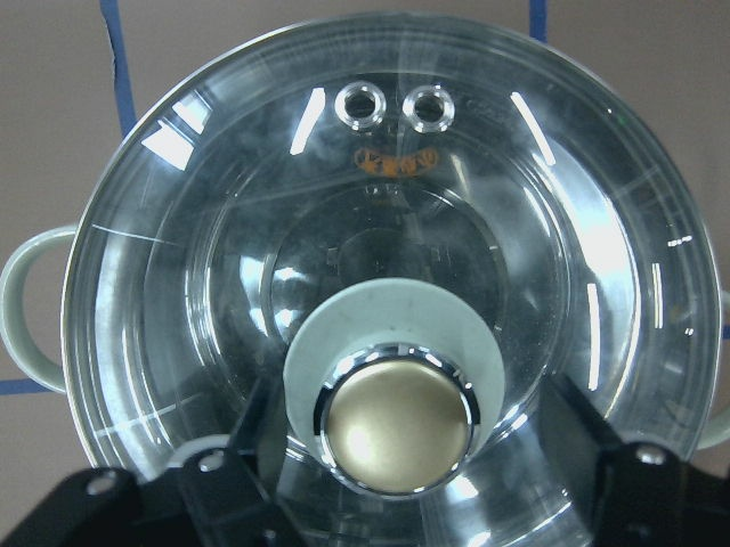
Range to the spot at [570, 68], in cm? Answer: around 17.3 centimetres
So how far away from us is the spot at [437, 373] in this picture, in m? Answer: around 0.139 metres
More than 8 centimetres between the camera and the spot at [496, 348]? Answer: yes
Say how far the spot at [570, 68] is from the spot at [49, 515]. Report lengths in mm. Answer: around 180 millimetres
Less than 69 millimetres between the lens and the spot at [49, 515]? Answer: no
